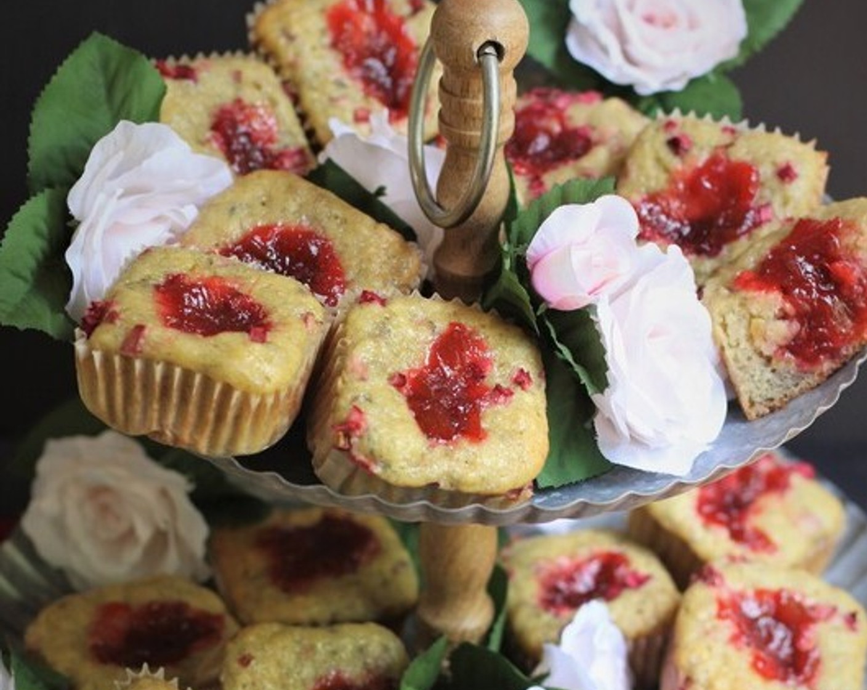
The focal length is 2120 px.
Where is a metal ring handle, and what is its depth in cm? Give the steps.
Location: (486, 139)
Edge pixels: (442, 225), (484, 44)
Apparent size = sqrt((484 - 442)^2 + (225 - 44)^2) = 186 px
Physical size ≈ 5.3 cm
Depth = focal length * physical size / apparent size = 2120 * 5.3 / 186 = 60.4 cm
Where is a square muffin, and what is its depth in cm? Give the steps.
Location: (199, 352)
Edge pixels: (76, 352), (318, 350)
Apparent size = sqrt((318 - 76)^2 + (352 - 350)^2) = 242 px
Physical size ≈ 6.7 cm
Depth = focal length * physical size / apparent size = 2120 * 6.7 / 242 = 58.7 cm
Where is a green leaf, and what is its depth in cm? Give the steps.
Location: (88, 106)
Edge pixels: (29, 185), (137, 51)
Apparent size = sqrt((137 - 29)^2 + (185 - 51)^2) = 172 px
Physical size ≈ 5.4 cm
Depth = focal length * physical size / apparent size = 2120 * 5.4 / 172 = 66.6 cm
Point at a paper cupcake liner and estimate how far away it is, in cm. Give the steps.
Location: (183, 403)
Edge pixels: (79, 381), (289, 426)
Apparent size = sqrt((289 - 79)^2 + (426 - 381)^2) = 215 px
Physical size ≈ 5.9 cm
Depth = focal length * physical size / apparent size = 2120 * 5.9 / 215 = 58.2 cm
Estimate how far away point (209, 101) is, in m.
0.703
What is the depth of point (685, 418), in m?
0.599
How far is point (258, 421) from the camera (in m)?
0.585
